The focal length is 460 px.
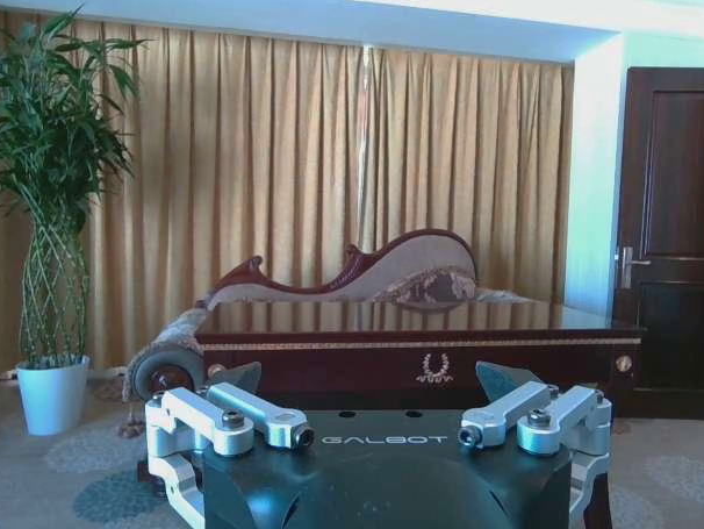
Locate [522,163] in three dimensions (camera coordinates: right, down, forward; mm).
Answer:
(1319, -784, 3557)

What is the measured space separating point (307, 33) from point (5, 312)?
8.663 ft

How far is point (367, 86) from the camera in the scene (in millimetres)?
3229

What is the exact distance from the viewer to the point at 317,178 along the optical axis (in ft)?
10.551

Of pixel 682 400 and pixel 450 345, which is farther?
pixel 682 400

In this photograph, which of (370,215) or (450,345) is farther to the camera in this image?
(370,215)

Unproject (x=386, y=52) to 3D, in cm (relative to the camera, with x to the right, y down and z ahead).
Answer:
(24.4, -151.4, 326.8)

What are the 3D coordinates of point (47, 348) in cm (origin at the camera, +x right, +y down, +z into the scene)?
(-158.3, 43.5, 233.6)

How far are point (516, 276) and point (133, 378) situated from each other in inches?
111.40

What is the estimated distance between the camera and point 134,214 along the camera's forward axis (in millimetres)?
2985

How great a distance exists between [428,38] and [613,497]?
8.755ft

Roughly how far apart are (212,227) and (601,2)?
274.8 cm

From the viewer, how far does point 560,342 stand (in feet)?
3.995

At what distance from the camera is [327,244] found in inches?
128.12

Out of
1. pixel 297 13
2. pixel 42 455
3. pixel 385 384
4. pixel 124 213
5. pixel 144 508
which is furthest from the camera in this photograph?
pixel 124 213

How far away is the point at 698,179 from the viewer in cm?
260.7

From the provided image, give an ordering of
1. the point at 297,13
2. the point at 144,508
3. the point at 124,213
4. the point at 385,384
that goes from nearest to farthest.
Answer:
the point at 385,384, the point at 144,508, the point at 297,13, the point at 124,213

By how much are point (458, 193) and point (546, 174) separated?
74.3cm

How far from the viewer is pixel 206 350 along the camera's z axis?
1.060 meters

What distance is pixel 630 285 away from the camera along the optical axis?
8.700ft

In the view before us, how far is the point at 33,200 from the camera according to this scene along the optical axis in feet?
7.353

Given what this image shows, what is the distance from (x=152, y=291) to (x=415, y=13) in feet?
7.786

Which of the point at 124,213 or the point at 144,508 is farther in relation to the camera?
the point at 124,213
